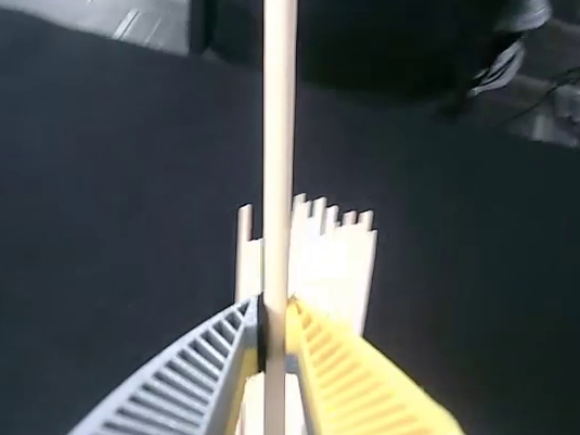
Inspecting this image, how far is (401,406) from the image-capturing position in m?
0.089

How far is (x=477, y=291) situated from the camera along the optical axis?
1.171 feet

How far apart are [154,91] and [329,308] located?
9.44 inches

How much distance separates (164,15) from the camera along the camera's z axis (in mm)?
1395

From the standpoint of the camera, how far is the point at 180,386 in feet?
0.307

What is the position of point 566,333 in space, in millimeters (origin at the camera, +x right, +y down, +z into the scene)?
(193, 81, 346)

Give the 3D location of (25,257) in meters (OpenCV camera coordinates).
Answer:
(-0.196, 0.030, 0.367)

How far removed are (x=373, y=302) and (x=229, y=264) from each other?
10.9cm

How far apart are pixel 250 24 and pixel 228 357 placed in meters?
0.536

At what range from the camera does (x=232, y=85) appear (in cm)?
43.1

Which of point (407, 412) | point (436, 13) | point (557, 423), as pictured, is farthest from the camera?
point (436, 13)

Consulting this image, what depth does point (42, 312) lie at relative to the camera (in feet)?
1.153

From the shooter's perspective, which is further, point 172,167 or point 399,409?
point 172,167

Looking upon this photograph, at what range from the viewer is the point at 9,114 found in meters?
0.418

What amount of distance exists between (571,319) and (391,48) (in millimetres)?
344

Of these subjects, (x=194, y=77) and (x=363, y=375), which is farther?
(x=194, y=77)

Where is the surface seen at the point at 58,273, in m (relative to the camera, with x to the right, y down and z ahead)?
(-0.170, 0.041, 0.363)

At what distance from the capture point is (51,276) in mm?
362

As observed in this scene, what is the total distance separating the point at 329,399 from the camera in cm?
9.3

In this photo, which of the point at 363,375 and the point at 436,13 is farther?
the point at 436,13

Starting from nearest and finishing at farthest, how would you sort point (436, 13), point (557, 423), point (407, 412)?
point (407, 412)
point (557, 423)
point (436, 13)

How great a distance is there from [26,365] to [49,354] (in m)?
0.016

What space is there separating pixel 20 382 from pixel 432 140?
0.354m
